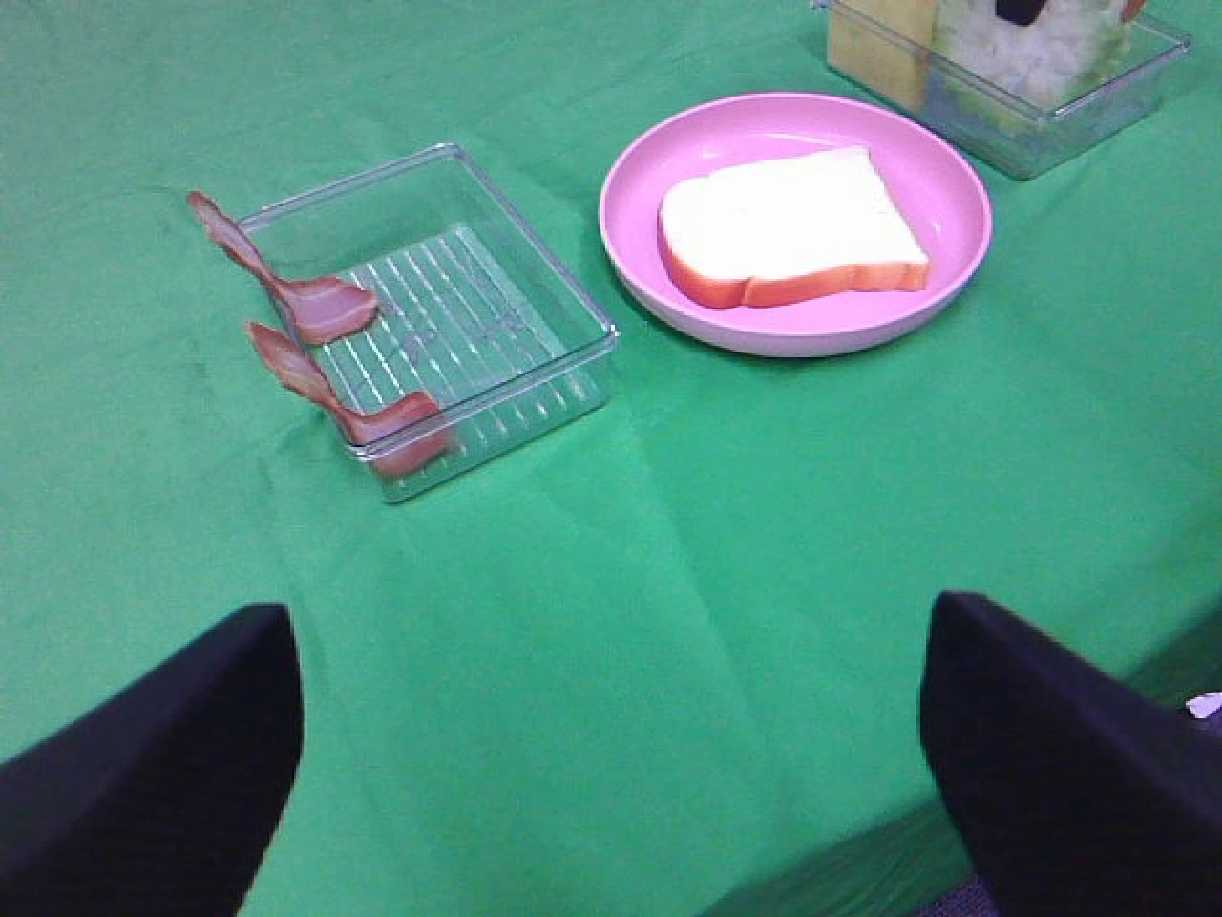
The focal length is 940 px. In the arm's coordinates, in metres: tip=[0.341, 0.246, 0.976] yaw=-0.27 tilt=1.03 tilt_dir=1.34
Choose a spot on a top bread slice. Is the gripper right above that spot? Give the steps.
Top bread slice: pixel (799, 228)
Going straight down, the gripper lands: below the image
Error right in the image: about 0.093 m
Error up in the image: about 0.343 m
Image right, in the arm's axes = (cos(yaw), sin(yaw)) = (cos(-0.27), sin(-0.27)) = (0.964, -0.267)
Image up, in the arm's axes = (-sin(yaw), cos(yaw)) = (0.267, 0.964)
Move = error right * image right + error up * image up = 0.093 * (0.964, -0.267) + 0.343 * (0.267, 0.964) = (0.181, 0.306) m
Target = tip + move = (0.341, 0.246) + (0.181, 0.306) = (0.522, 0.552) m
Length of the move = sqrt(0.181^2 + 0.306^2) = 0.356 m
Lined up (within 0.02 m)? 0.356 >= 0.02, so no
